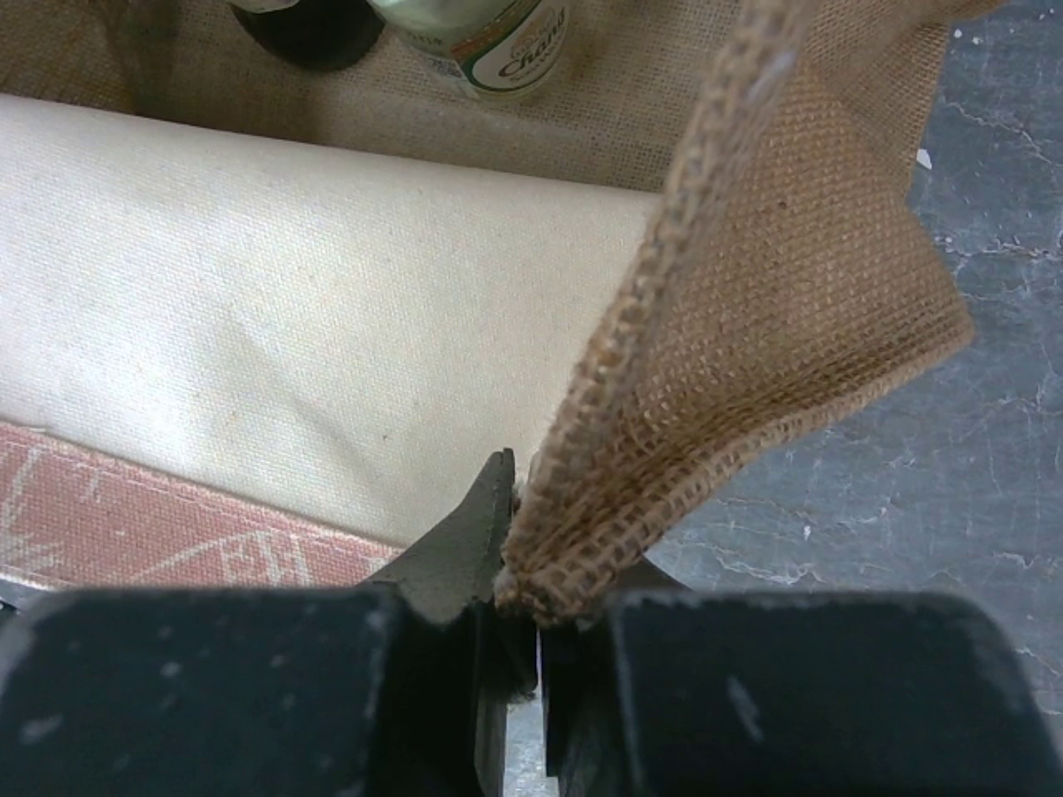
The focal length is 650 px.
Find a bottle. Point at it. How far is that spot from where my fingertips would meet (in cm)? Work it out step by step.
Where the fingertips would meet: pixel (523, 474), depth ≈ 14.9 cm
Bottle: pixel (319, 34), depth ≈ 25.3 cm
Forward = object depth - fingertip depth = 25.3 - 14.9 = 10.4 cm
Right of the fingertips ≈ -8.2 cm
Down from the fingertips ≈ -16.2 cm
Distance = √(forward² + right² + down²) = √(10.4² + (-8.2)² + (-16.2)²) = 20.9 cm
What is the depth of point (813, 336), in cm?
10.8
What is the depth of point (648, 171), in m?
0.27
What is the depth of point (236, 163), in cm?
14.6
